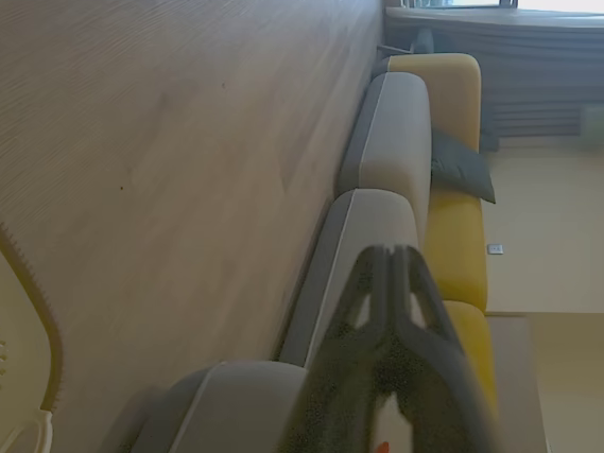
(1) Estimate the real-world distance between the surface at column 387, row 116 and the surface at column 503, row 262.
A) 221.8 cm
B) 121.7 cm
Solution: B) 121.7 cm
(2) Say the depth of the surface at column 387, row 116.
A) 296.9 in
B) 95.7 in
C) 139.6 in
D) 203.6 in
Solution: B) 95.7 in
